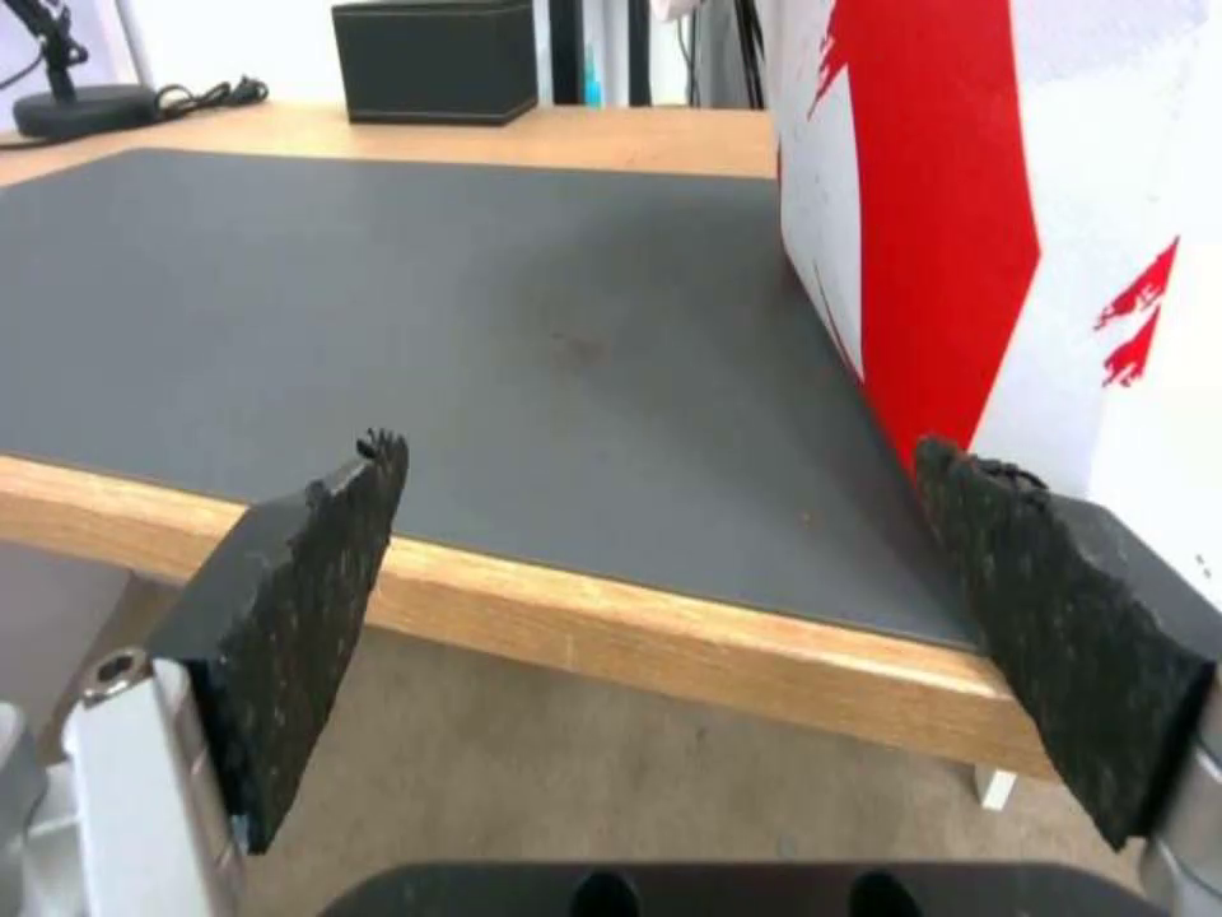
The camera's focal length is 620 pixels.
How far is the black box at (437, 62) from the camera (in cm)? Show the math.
Physical span ≈ 22.5 cm
Opposite edges: (340, 62), (535, 62)
Span in the image = 535 − 340 = 195 px
Depth = focal length × physical span / span in the image = 620 × 22.5 / 195 = 71.5 cm
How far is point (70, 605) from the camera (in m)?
1.210
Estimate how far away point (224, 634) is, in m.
0.076
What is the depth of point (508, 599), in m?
0.208
